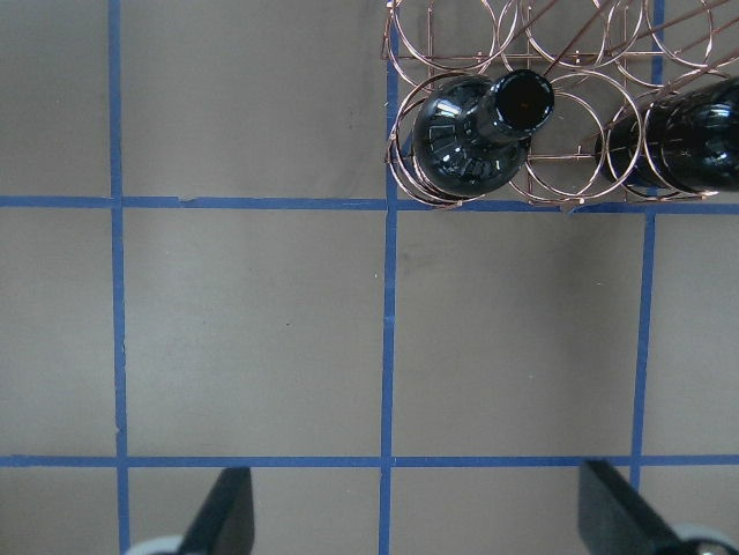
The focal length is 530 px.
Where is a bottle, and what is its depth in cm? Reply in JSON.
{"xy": [468, 110], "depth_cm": 29.1}
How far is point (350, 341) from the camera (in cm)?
48.9
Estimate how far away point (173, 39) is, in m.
0.463
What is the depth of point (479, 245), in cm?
48.5
